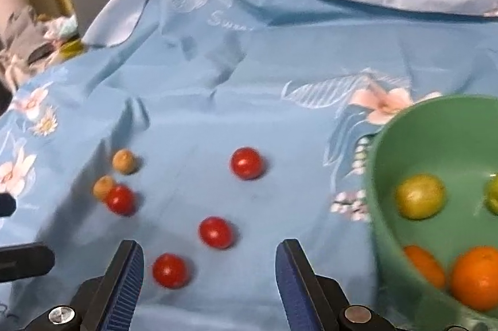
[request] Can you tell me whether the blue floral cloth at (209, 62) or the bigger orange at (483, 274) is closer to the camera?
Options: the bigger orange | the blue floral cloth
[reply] the bigger orange
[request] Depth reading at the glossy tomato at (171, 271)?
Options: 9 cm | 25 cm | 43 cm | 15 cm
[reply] 25 cm
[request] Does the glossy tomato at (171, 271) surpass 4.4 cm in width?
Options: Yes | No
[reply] No
